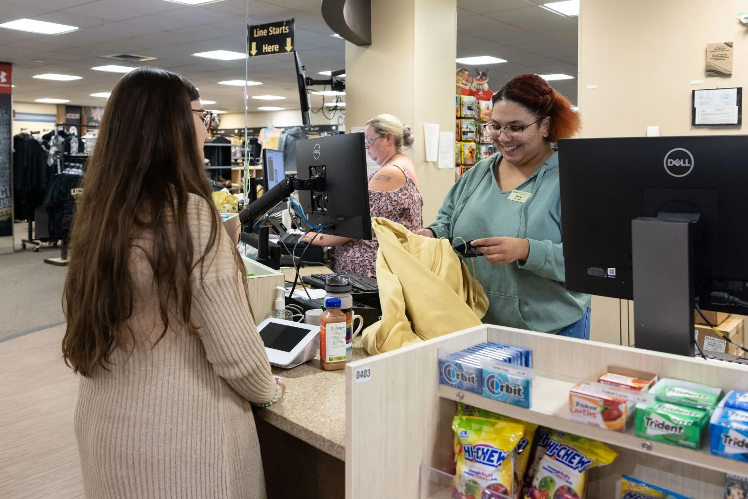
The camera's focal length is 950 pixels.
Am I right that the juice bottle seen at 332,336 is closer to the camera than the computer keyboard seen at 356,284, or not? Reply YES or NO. YES
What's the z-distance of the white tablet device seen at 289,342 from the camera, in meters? 2.602 meters
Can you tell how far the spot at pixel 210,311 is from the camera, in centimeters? 212.7 centimeters
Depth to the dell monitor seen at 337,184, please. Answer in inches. 121.4 inches
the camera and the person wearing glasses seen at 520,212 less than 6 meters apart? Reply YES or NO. YES
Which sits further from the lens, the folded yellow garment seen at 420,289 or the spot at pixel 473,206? The spot at pixel 473,206
